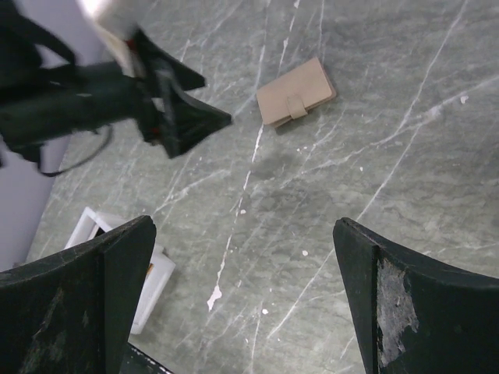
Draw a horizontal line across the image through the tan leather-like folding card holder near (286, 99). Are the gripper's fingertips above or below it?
below

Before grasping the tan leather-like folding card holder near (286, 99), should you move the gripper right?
yes

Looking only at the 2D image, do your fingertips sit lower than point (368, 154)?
yes

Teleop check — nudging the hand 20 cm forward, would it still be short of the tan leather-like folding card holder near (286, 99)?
yes

